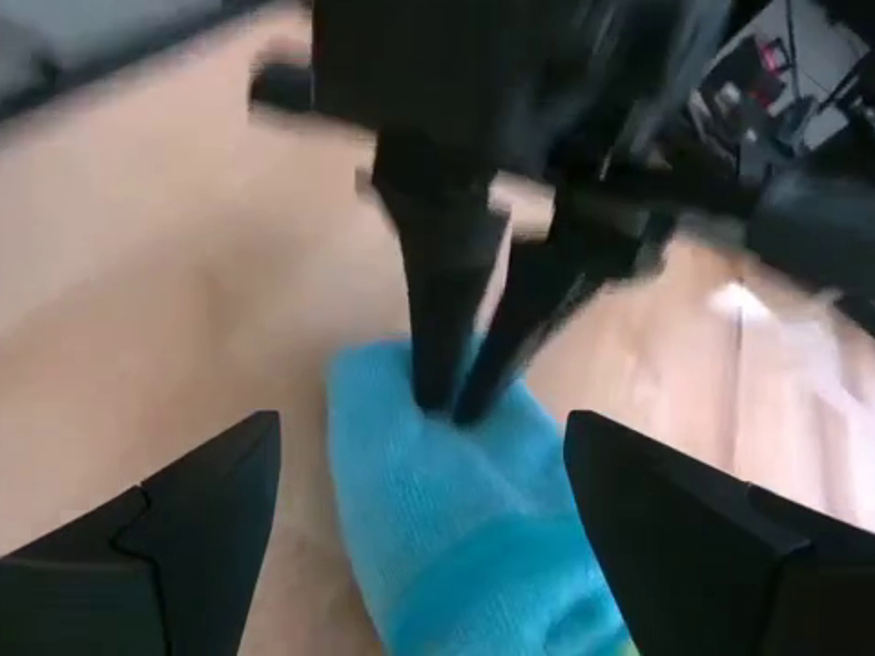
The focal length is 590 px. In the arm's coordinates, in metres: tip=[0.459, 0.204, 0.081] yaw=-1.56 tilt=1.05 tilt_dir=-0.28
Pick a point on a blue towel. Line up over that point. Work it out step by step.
Blue towel: at (476, 571)
Where the gripper would land: (273, 552)
Offset right in the image ~ 0.041 m
Offset up in the image ~ -0.010 m
Image right, in the arm's axes = (cos(yaw), sin(yaw)) = (cos(-1.56), sin(-1.56)) = (0.011, -1.000)
Image up, in the arm's axes = (-sin(yaw), cos(yaw)) = (1.000, 0.011)
Move = offset right * image right + offset up * image up = 0.041 * (0.011, -1.000) + (-0.010) * (1.000, 0.011) = (-0.010, -0.041) m
Target = tip + move = (0.459, 0.204) + (-0.010, -0.041) = (0.449, 0.163) m
Distance to move = sqrt((-0.010)**2 + (-0.041)**2) = 0.042 m
Lined up to begin with (within 0.02 m)? 0.042 >= 0.02, so no
